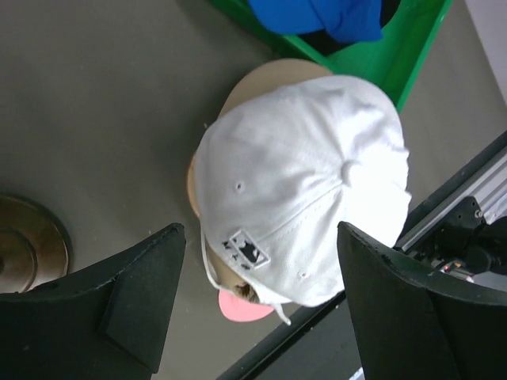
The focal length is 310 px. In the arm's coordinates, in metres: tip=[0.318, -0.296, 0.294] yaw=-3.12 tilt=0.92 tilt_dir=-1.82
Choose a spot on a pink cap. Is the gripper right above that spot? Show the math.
Pink cap: pixel (238, 307)
Where the gripper would land: (231, 219)
Offset right in the image ≈ 0.037 m
Offset up in the image ≈ -0.108 m
Image right, in the arm's axes = (cos(yaw), sin(yaw)) = (cos(-3.12), sin(-3.12)) = (-1.000, -0.022)
Image up, in the arm's axes = (-sin(yaw), cos(yaw)) = (0.022, -1.000)
Move = offset right * image right + offset up * image up = 0.037 * (-1.000, -0.022) + (-0.108) * (0.022, -1.000) = (-0.039, 0.107) m
New position = tip + move = (0.318, -0.296) + (-0.039, 0.107) = (0.279, -0.189) m
Length of the move = sqrt((-0.039)^2 + 0.107^2) = 0.114 m
Lined up (within 0.02 m)? 0.114 >= 0.02, so no
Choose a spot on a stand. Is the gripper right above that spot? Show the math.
Stand: pixel (24, 245)
Where the gripper would land: (231, 219)
Offset right in the image ≈ -0.186 m
Offset up in the image ≈ -0.039 m
Image right, in the arm's axes = (cos(yaw), sin(yaw)) = (cos(-3.12), sin(-3.12)) = (-1.000, -0.022)
Image up, in the arm's axes = (-sin(yaw), cos(yaw)) = (0.022, -1.000)
Move = offset right * image right + offset up * image up = -0.186 * (-1.000, -0.022) + (-0.039) * (0.022, -1.000) = (0.185, 0.043) m
New position = tip + move = (0.318, -0.296) + (0.185, 0.043) = (0.503, -0.253) m
Length of the move = sqrt(0.185^2 + 0.043^2) = 0.190 m
Lined up (within 0.02 m)? 0.190 >= 0.02, so no
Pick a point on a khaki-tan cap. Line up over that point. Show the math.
Khaki-tan cap: pixel (269, 79)
Where the gripper would land: (231, 219)
Offset right in the image ≈ 0.075 m
Offset up in the image ≈ 0.145 m
Image right, in the arm's axes = (cos(yaw), sin(yaw)) = (cos(-3.12), sin(-3.12)) = (-1.000, -0.022)
Image up, in the arm's axes = (-sin(yaw), cos(yaw)) = (0.022, -1.000)
Move = offset right * image right + offset up * image up = 0.075 * (-1.000, -0.022) + 0.145 * (0.022, -1.000) = (-0.072, -0.147) m
New position = tip + move = (0.318, -0.296) + (-0.072, -0.147) = (0.246, -0.443) m
Length of the move = sqrt((-0.072)^2 + (-0.147)^2) = 0.164 m
Already lined up (within 0.02 m)? 0.164 >= 0.02, so no
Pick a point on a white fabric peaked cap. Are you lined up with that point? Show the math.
White fabric peaked cap: pixel (309, 174)
Where the gripper would land: (231, 219)
Offset right in the image ≈ 0.043 m
Offset up in the image ≈ 0.029 m
Image right, in the arm's axes = (cos(yaw), sin(yaw)) = (cos(-3.12), sin(-3.12)) = (-1.000, -0.022)
Image up, in the arm's axes = (-sin(yaw), cos(yaw)) = (0.022, -1.000)
Move = offset right * image right + offset up * image up = 0.043 * (-1.000, -0.022) + 0.029 * (0.022, -1.000) = (-0.042, -0.030) m
New position = tip + move = (0.318, -0.296) + (-0.042, -0.030) = (0.276, -0.326) m
Length of the move = sqrt((-0.042)^2 + (-0.030)^2) = 0.052 m
Lined up (within 0.02 m)? 0.052 >= 0.02, so no
